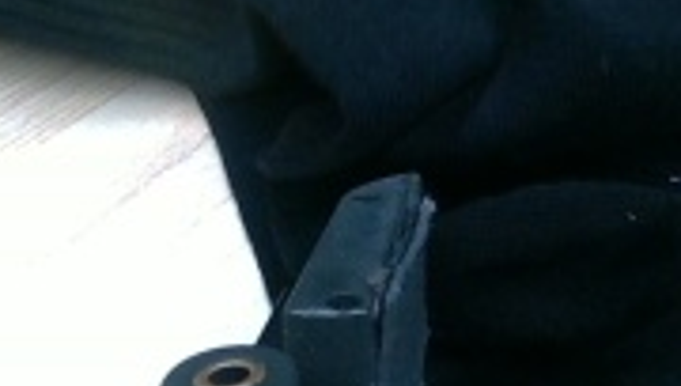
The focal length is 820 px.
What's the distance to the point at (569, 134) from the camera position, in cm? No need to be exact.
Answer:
11 centimetres
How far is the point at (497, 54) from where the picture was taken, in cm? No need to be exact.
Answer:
11 centimetres
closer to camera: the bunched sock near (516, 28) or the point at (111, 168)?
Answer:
the bunched sock near (516, 28)
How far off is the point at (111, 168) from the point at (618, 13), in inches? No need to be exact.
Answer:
3 inches
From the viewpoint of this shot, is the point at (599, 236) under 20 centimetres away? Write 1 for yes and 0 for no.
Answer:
1
